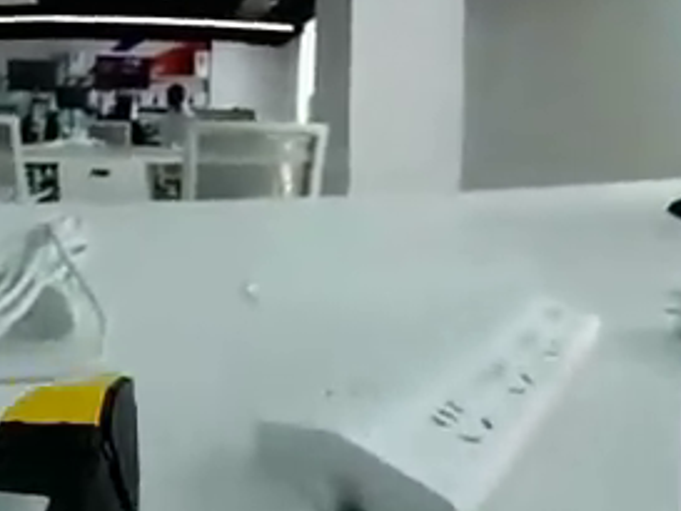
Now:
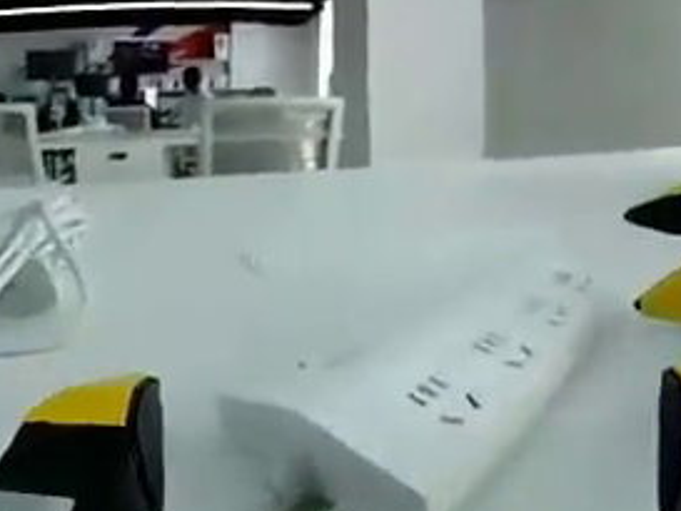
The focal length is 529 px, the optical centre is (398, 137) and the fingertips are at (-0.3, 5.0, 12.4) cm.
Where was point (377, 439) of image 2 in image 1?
[408, 455]
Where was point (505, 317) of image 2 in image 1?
[504, 348]
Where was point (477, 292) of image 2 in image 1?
[477, 324]
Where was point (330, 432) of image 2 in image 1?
[365, 449]
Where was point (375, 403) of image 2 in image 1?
[402, 424]
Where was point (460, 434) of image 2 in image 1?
[478, 451]
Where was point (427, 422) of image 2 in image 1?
[449, 440]
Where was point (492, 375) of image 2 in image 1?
[499, 400]
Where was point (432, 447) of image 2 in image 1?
[456, 462]
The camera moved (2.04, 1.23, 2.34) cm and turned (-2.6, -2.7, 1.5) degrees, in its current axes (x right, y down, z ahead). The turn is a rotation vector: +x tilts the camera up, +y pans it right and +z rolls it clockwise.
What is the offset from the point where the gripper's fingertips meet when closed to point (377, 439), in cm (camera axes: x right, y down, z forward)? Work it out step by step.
In image 1: (408, 455)
Lens distortion: too large to triangulate
Estimated depth ≈ 13.6 cm
Right of the camera ≈ -0.6 cm
Down from the camera ≈ 8.8 cm
Offset = (right, down, depth) - fingertips = (-0.6, 8.8, 13.6) - (-0.3, 5.0, 12.4) = (-0.3, 3.8, 1.2) cm
Would the fingertips close on that exact spot? no
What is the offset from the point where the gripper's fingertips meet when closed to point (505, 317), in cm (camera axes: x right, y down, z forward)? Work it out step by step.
In image 1: (504, 348)
Lens distortion: too large to triangulate
Estimated depth ≈ 22.4 cm
Right of the camera ≈ 4.8 cm
Down from the camera ≈ 8.1 cm
Offset = (right, down, depth) - fingertips = (4.8, 8.1, 22.4) - (-0.3, 5.0, 12.4) = (5.1, 3.1, 10.0) cm
Would the fingertips close on that exact spot? no
